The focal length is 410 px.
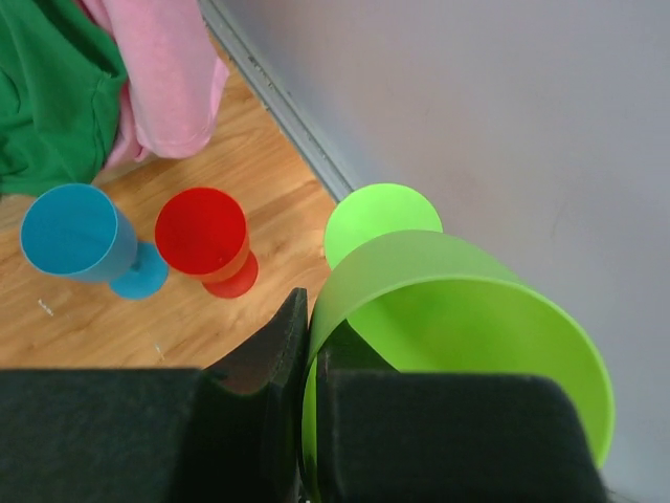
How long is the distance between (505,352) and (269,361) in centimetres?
9.0

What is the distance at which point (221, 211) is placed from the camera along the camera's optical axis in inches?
15.69

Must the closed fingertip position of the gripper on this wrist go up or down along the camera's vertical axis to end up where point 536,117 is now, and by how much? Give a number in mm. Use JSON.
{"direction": "up", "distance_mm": 114}

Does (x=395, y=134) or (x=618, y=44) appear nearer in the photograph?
(x=618, y=44)

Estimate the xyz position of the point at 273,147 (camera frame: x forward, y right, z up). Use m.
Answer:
(0.581, -0.083, 0.145)

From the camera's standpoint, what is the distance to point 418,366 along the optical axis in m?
0.16

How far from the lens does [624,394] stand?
38.0 centimetres

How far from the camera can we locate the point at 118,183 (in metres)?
0.54

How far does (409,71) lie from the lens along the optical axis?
0.38 m

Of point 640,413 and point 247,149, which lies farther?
point 247,149

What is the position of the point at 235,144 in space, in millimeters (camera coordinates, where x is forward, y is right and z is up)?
(575, -137, 148)

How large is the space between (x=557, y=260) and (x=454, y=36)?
0.21 meters

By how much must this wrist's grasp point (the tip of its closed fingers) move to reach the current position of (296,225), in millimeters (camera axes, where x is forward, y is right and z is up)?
(403, -41, 51)

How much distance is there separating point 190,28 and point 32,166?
0.28 meters

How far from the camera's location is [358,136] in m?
0.54

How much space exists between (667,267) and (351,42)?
350mm

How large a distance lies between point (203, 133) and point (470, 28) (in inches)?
9.49

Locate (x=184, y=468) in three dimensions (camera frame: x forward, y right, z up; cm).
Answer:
(3.3, -1.2, -1.8)

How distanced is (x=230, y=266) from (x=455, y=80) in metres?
0.25

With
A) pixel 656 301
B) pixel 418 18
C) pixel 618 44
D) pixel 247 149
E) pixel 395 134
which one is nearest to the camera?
pixel 618 44

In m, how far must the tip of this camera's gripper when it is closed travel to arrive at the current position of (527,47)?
0.24

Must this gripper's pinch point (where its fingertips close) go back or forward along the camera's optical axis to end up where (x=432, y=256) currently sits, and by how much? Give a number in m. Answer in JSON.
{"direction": "back", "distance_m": 0.043}

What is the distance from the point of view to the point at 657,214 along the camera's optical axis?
0.838 ft

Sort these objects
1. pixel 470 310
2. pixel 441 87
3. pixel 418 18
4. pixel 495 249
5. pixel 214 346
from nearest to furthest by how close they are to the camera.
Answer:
pixel 470 310 < pixel 418 18 < pixel 441 87 < pixel 495 249 < pixel 214 346

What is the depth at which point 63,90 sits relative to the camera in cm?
35.3

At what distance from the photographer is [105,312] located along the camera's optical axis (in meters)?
0.49

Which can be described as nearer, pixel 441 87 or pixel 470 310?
pixel 470 310
